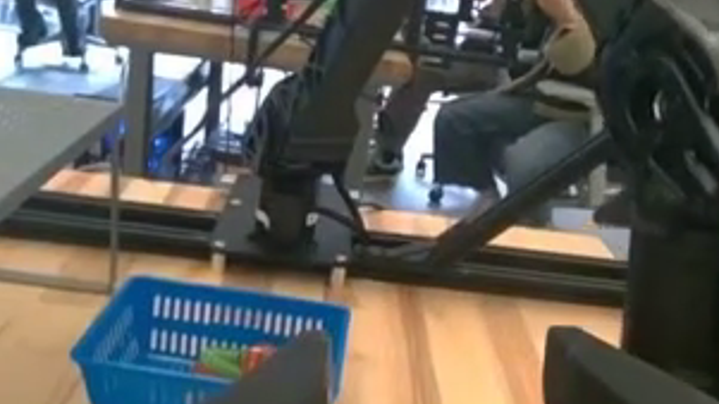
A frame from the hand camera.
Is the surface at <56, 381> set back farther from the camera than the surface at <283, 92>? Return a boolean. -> false
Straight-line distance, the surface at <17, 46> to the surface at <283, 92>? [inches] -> approx. 144 inches
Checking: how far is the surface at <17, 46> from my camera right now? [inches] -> approx. 152 inches
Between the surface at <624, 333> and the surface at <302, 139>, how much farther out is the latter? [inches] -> approx. 13 inches
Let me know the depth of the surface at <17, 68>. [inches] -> approx. 148 inches
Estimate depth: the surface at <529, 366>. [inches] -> approx. 24 inches
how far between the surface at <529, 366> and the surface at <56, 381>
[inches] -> approx. 14 inches
